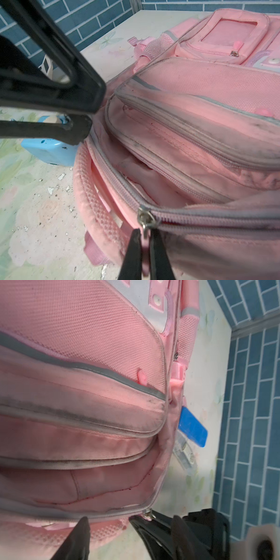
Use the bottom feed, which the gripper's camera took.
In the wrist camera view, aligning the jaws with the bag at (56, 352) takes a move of 2 inches to the left and 3 inches up.
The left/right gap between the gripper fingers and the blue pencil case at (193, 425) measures 7 inches to the right.
